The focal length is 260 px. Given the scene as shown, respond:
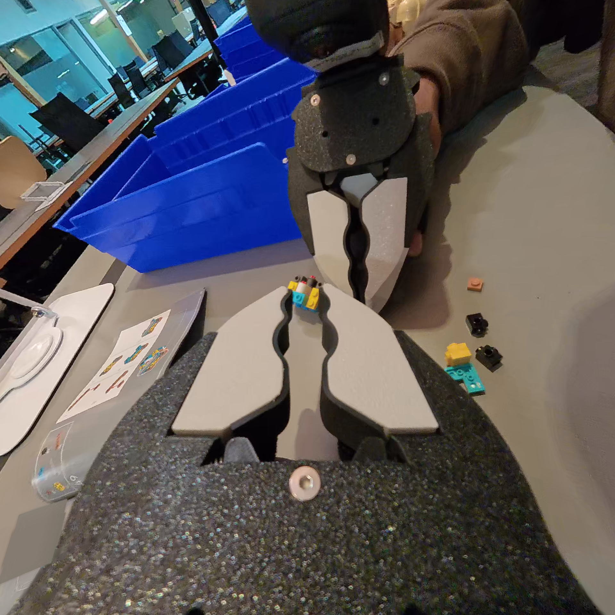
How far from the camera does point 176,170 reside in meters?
0.435

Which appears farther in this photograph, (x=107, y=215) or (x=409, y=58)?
(x=107, y=215)

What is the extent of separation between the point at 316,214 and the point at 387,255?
0.179 ft

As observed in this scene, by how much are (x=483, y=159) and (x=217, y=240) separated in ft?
0.901

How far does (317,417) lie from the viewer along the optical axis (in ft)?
0.554

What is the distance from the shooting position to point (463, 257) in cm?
19.1

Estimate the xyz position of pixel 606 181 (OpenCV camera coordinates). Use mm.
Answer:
(209, -88, 180)

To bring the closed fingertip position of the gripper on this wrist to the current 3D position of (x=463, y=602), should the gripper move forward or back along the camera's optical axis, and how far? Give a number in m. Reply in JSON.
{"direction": "back", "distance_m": 0.107}

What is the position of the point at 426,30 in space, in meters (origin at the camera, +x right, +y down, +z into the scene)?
(0.084, -0.197, 0.183)

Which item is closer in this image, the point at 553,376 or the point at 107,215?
the point at 553,376

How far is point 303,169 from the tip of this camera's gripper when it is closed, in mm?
87

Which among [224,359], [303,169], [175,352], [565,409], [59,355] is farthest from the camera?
[59,355]

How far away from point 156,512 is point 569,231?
25.2cm

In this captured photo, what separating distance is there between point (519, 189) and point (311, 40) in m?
0.199

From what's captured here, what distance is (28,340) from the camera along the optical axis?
1.252 feet

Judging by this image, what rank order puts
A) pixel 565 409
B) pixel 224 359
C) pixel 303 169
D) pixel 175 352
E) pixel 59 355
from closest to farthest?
pixel 224 359, pixel 565 409, pixel 303 169, pixel 175 352, pixel 59 355

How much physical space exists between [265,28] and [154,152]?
1.406 feet

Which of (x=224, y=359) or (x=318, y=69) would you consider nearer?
(x=224, y=359)

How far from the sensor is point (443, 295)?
181 mm

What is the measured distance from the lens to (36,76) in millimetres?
4581

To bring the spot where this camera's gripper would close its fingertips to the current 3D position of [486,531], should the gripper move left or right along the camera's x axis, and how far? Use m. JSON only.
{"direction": "right", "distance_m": 0.031}

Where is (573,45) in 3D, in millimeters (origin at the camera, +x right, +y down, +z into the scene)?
(255, -251, 247)

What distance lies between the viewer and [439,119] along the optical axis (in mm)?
205

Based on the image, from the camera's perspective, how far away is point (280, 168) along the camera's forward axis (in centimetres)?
20.4

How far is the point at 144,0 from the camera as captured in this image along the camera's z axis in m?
4.725

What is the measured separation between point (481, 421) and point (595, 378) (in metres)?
0.117

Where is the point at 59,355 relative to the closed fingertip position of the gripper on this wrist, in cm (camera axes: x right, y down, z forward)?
(-31.5, 7.0, 18.5)
